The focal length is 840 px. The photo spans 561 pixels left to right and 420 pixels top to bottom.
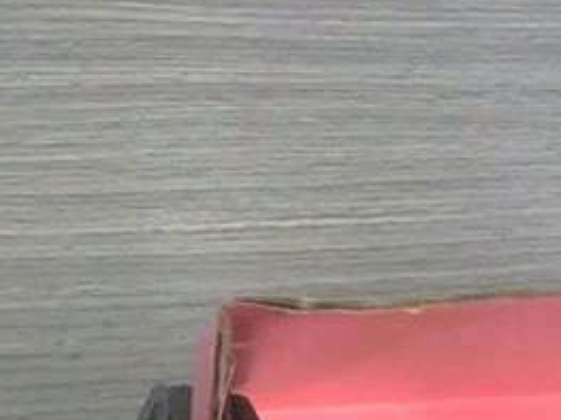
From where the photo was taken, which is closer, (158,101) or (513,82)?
(158,101)

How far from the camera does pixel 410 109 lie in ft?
0.832

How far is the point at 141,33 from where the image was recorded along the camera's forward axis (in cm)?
24.5

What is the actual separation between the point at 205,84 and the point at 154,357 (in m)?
0.082

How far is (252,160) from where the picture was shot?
9.18 inches

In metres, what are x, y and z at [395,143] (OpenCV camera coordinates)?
(0.033, -0.018, 0.247)

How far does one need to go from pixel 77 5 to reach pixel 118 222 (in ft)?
0.229

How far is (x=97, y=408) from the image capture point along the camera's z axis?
0.629 feet

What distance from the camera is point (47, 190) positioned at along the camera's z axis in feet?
0.706

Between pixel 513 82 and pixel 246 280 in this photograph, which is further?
pixel 513 82

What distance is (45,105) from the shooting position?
0.744 feet

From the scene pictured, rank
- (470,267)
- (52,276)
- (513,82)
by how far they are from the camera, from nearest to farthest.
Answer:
(52,276)
(470,267)
(513,82)

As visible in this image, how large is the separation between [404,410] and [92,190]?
0.317 feet

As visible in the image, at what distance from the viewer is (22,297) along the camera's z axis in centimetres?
20.0

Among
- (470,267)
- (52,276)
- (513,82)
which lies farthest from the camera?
(513,82)

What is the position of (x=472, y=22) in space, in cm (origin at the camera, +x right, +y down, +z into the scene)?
(5.9, -5.8, 27.5)

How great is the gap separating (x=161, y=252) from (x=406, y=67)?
0.098 meters

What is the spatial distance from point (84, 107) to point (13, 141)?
2.2cm

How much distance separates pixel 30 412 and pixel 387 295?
9.6 centimetres

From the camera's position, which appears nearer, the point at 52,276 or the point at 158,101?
the point at 52,276

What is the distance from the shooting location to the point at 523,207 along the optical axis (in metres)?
0.246

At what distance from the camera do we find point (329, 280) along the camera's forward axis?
222 mm

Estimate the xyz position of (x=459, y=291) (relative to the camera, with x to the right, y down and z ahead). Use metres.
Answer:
(0.048, 0.022, 0.228)
